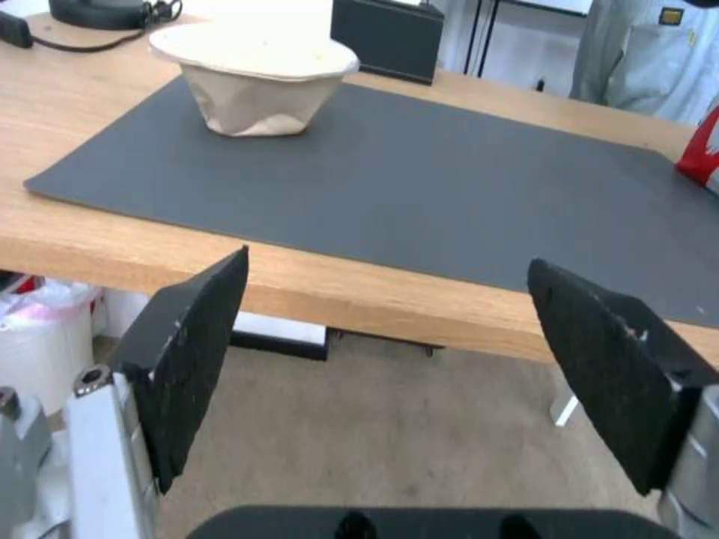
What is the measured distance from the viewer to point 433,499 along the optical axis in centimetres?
95.8

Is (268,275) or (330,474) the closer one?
(268,275)

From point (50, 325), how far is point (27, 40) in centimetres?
55.0

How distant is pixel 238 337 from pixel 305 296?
1.033 meters

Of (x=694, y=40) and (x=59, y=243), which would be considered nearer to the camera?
(x=59, y=243)

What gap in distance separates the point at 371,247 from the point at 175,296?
0.205 metres

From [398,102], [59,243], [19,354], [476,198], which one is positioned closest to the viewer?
[59,243]

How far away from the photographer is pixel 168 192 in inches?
11.61

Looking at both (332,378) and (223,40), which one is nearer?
(223,40)

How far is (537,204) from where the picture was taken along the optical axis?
0.393m

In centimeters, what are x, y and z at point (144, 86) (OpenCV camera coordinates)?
(-26.5, -17.1, 44.1)

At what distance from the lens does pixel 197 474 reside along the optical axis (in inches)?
36.27

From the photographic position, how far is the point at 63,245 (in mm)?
240

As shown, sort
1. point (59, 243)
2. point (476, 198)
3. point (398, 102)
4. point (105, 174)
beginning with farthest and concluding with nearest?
point (398, 102)
point (476, 198)
point (105, 174)
point (59, 243)

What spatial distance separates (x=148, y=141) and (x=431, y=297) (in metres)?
0.289

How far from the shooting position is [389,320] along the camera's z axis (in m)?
0.255

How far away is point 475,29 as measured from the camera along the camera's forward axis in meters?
2.542

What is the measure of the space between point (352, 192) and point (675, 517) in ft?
0.972

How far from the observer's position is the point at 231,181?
322 millimetres

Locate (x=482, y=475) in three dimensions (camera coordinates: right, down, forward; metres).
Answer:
(0.345, 0.430, 1.023)

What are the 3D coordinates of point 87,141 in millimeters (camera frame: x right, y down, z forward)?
(-248, -89, 326)

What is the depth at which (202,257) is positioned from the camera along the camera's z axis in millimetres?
254

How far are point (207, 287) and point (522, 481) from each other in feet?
3.758
